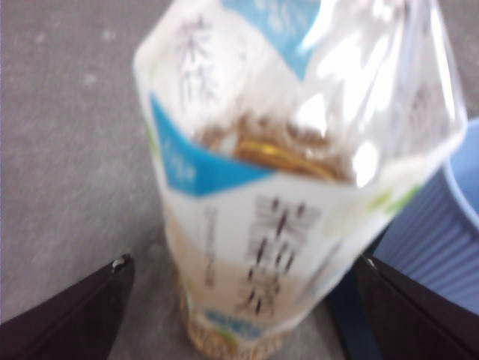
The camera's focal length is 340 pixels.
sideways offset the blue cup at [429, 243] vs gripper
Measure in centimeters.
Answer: Right: 8.0 cm
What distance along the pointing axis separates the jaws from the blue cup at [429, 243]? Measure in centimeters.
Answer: Approx. 2.6 cm
